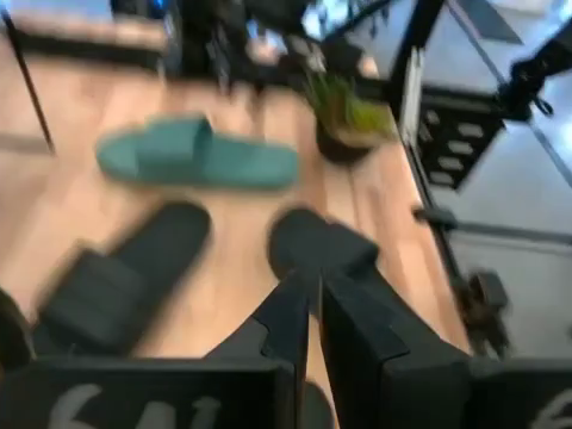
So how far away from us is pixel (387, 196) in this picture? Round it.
about 57 centimeters
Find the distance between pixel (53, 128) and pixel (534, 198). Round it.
about 234 centimeters
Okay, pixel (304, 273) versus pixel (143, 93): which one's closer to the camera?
pixel (304, 273)
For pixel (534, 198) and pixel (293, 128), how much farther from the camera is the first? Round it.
about 150 centimeters
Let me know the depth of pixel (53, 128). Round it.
about 55 centimeters
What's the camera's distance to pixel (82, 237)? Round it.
about 43 centimeters
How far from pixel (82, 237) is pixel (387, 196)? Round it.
about 41 centimeters
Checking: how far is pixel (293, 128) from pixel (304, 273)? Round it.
about 33 centimeters
